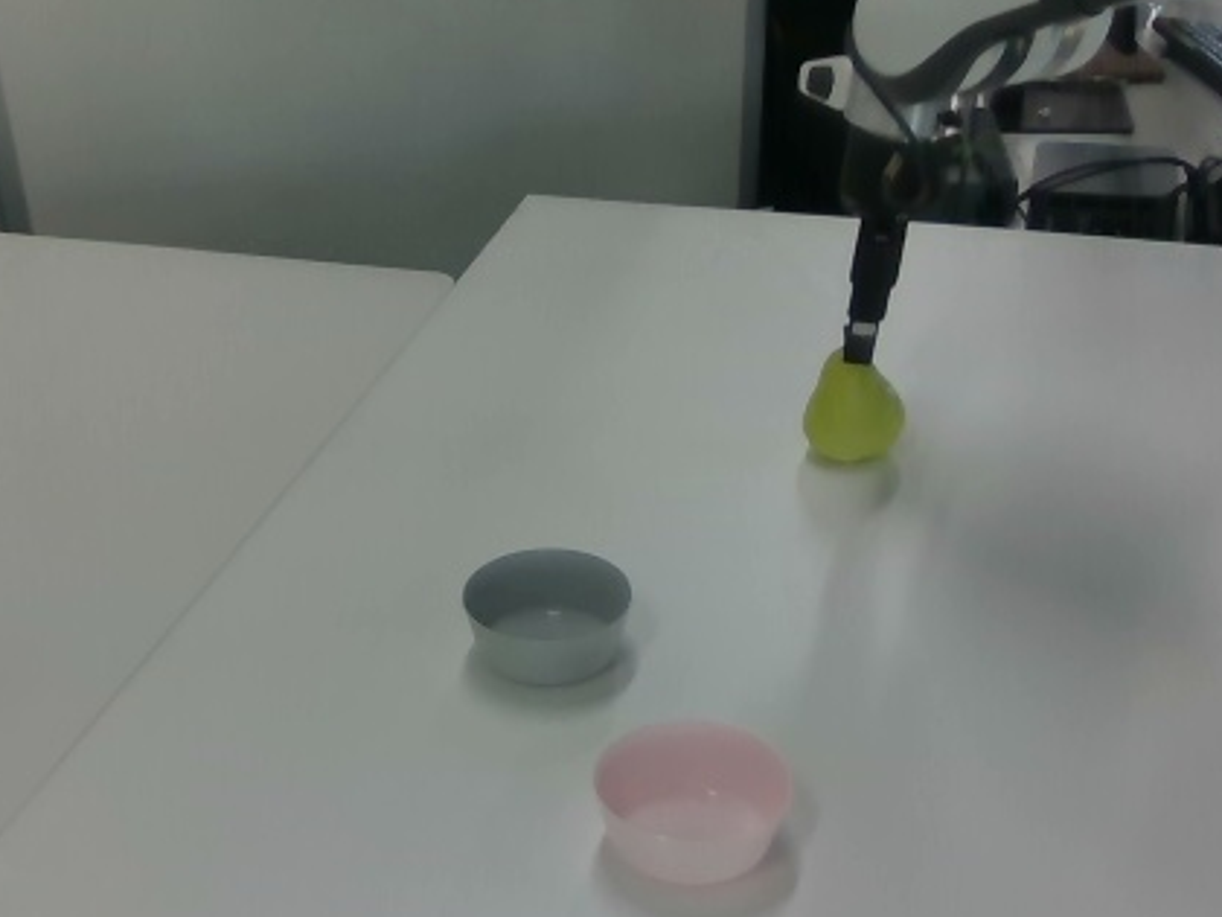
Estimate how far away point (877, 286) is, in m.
1.281
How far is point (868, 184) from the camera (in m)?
1.281
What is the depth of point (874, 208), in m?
1.286
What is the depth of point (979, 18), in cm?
106.3
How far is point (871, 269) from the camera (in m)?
1.278
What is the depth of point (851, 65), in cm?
126.5
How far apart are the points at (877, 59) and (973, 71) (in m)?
0.059
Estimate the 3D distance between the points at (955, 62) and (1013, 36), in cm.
4.2
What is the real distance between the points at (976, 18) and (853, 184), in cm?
23.0
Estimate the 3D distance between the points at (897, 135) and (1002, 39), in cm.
18.8
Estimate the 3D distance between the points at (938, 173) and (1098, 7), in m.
0.264
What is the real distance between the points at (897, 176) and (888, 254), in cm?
5.6
